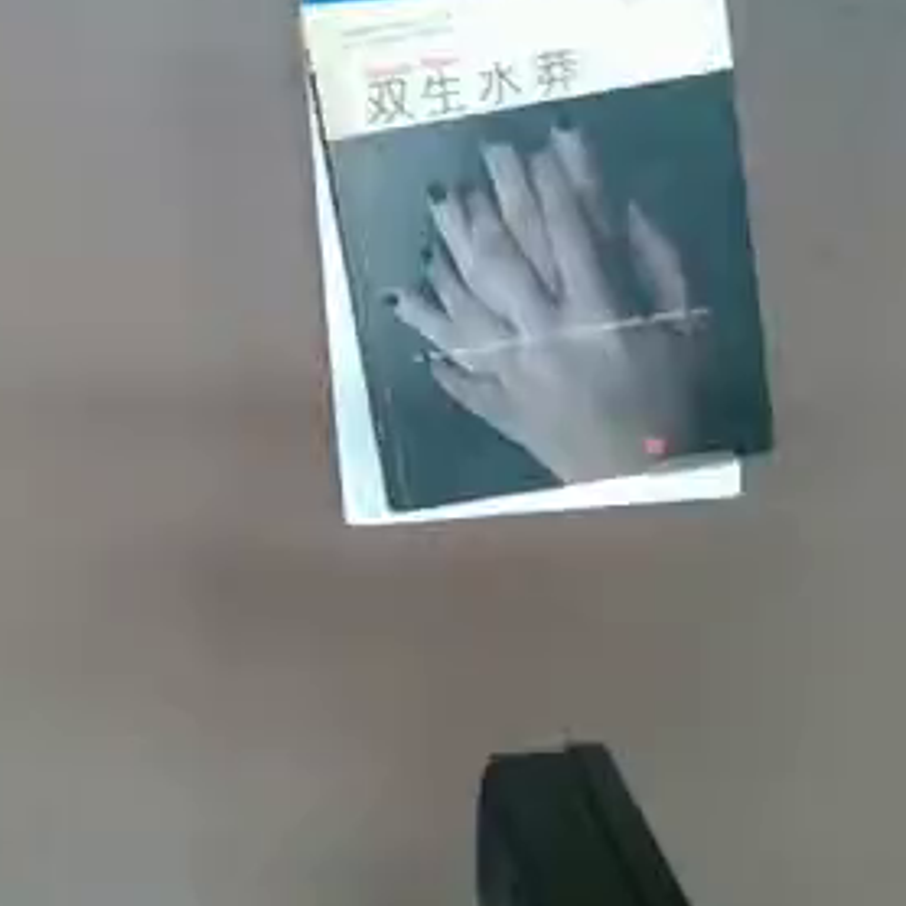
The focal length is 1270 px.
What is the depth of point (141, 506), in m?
0.60
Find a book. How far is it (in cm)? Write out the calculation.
Location: (539, 288)
Endpoints: (321, 247), (743, 208)
Span in pixels = sqrt((743 - 321)^2 + (247 - 208)^2) = 424 px
True span ≈ 17.3 cm
Depth = focal length * true span / span in pixels = 1270 * 17.3 / 424 = 51.8 cm
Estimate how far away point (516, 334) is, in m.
0.53
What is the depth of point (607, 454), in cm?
53.4
